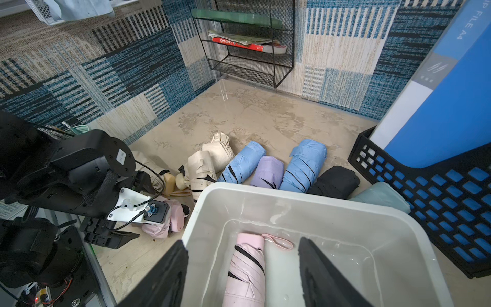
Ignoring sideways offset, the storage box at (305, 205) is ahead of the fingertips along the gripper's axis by 13.3 centimetres.
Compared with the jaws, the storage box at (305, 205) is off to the right.
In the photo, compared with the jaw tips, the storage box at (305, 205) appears higher.
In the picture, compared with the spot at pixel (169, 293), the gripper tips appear higher.
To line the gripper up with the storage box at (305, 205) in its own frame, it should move 9.1 centimetres right and 9.1 centimetres down.
